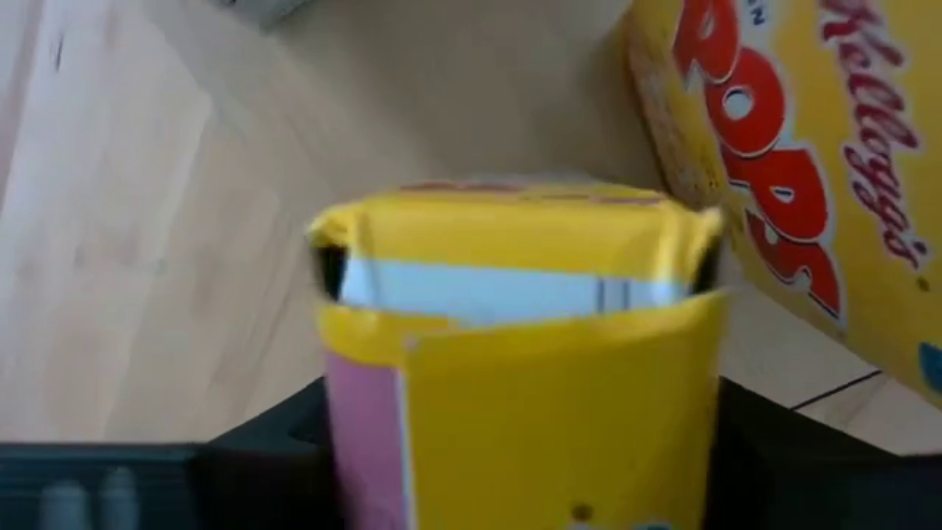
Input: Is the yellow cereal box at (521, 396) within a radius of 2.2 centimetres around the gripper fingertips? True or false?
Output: False.
